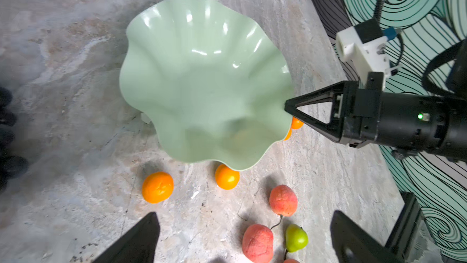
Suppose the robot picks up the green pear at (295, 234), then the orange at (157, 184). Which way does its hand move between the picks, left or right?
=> left
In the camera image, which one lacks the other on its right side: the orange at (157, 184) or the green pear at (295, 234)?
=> the green pear
